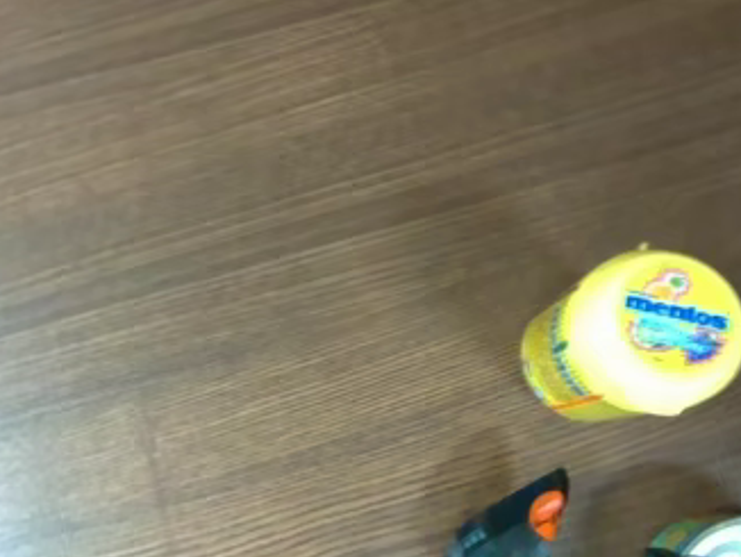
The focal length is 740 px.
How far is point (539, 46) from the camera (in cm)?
37.2
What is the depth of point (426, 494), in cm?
33.3
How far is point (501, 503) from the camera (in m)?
0.31
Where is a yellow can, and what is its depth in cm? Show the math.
Position in the image: (635, 346)
Opposite edges: (596, 270), (672, 414)
Span in the image = √((672 − 596)² + (414 − 270)²) = 163 px
Real span ≈ 5.5 cm
Depth = focal length × real span / span in the image = 740 × 5.5 / 163 = 25.0 cm
